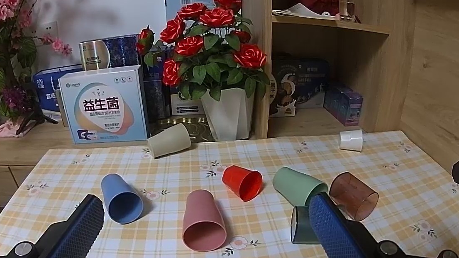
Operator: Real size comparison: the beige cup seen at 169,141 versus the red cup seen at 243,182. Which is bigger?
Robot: The beige cup is physically larger.
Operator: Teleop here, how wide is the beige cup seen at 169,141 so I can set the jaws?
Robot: 6.7 cm
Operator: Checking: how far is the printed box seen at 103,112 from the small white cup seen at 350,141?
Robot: That's roughly 74.1 cm.
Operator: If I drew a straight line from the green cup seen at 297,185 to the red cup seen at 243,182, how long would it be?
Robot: Straight line: 11.8 cm.
